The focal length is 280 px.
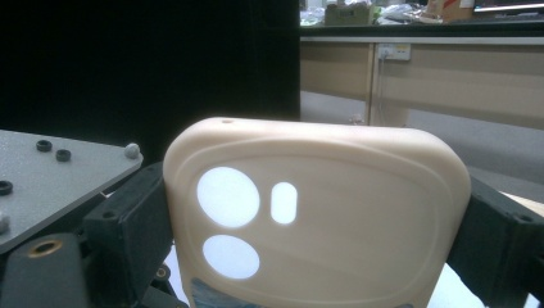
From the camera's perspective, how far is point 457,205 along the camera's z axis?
0.07 meters

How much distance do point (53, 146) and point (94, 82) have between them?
0.94 metres

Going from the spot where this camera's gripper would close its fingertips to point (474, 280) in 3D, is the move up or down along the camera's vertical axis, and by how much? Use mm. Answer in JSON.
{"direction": "down", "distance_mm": 28}

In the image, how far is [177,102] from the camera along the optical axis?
3.787 ft

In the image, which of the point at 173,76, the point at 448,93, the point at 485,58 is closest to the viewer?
the point at 173,76

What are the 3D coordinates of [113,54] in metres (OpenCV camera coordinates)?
(-0.524, -0.329, 0.916)

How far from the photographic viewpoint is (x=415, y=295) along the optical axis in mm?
83

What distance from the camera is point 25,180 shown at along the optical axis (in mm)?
83

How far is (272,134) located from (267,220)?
0.084 ft

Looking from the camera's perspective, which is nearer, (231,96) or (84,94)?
(84,94)

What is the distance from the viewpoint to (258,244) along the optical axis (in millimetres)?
84

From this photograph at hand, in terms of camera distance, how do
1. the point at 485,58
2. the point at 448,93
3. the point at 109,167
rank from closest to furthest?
the point at 109,167, the point at 485,58, the point at 448,93

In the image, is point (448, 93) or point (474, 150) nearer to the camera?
point (448, 93)

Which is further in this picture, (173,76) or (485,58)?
(485,58)

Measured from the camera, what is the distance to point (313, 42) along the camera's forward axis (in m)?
1.80

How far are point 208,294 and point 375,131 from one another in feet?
0.24

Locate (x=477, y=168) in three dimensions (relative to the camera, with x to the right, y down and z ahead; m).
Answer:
(1.153, 0.082, 1.549)

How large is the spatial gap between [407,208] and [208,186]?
5.5cm

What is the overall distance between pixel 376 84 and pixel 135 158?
1.71 meters

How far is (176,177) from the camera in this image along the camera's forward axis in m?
0.08

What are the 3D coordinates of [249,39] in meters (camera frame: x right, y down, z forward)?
(-0.114, -0.584, 1.413)

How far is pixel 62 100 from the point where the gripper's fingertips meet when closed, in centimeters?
93.4

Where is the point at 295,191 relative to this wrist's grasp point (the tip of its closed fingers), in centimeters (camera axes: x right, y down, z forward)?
(-0.2, 0.4, -3.5)

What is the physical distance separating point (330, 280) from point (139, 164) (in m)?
0.09

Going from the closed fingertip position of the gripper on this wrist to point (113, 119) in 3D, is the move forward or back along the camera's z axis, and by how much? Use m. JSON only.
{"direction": "forward", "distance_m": 0.813}

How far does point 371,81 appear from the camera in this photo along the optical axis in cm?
162.7

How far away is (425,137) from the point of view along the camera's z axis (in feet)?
0.24
